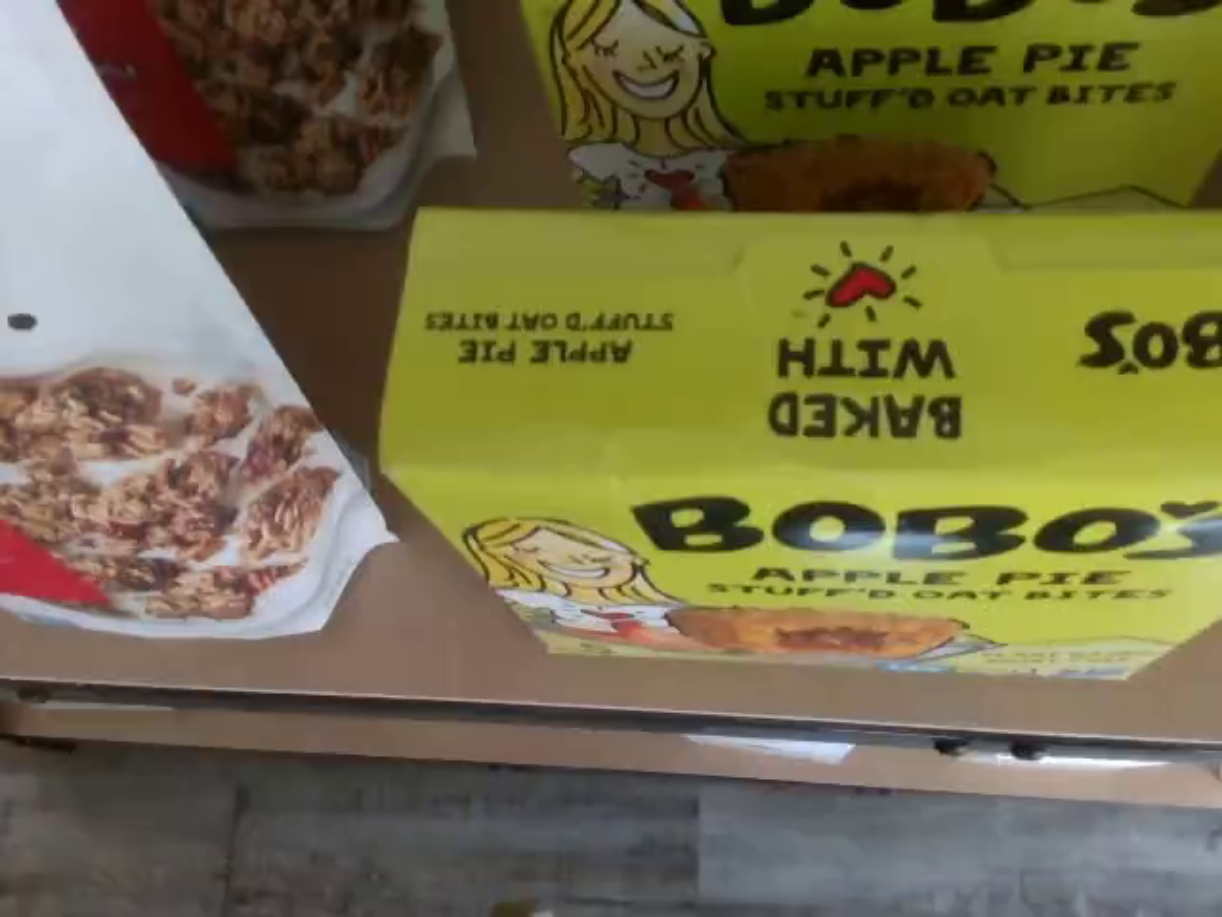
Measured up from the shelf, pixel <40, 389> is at 134 millimeters.
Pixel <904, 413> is 154 millimeters above the shelf.
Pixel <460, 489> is 145 millimeters above the shelf.
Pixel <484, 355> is 154 millimeters above the shelf.
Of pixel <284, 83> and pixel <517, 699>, pixel <517, 699> is lower.
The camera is 322 millimeters above the shelf.
